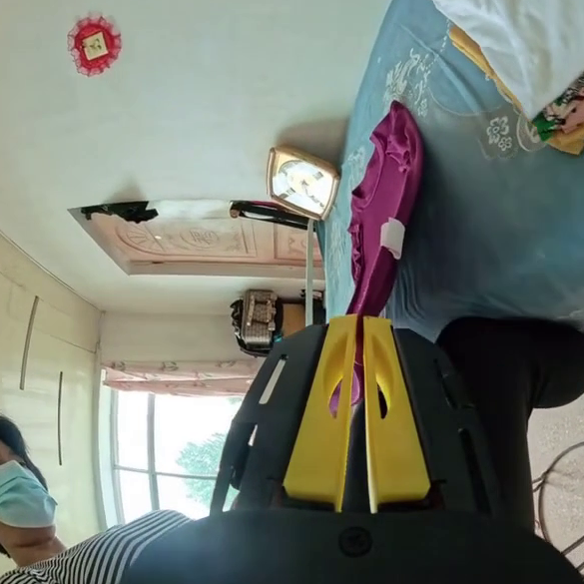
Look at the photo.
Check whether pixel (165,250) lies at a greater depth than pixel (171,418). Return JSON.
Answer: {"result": false}
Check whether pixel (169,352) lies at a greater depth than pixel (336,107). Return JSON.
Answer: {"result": true}
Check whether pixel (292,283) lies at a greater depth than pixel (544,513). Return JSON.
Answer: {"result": true}
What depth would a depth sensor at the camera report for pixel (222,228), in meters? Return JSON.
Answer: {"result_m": 2.87}
